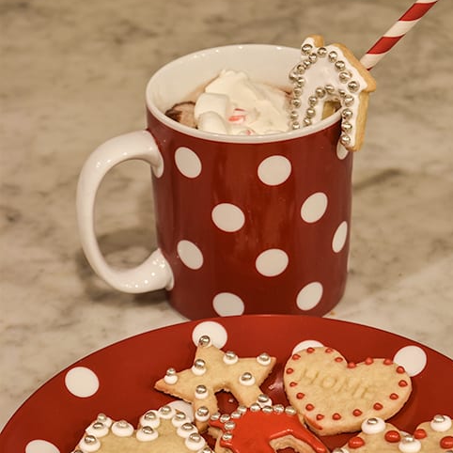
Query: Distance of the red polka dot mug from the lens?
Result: 67.3 centimetres
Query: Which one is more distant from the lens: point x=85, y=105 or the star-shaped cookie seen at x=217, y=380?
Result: Point x=85, y=105
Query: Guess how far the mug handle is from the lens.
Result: 69.0 centimetres
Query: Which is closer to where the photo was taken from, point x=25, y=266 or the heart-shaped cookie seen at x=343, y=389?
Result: The heart-shaped cookie seen at x=343, y=389
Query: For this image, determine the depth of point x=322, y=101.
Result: 66.7 centimetres
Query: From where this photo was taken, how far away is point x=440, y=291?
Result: 74.4 centimetres
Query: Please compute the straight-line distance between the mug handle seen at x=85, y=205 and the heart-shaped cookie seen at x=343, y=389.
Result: 13.9 centimetres
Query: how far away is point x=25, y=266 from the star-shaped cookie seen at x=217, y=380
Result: 15.2 centimetres
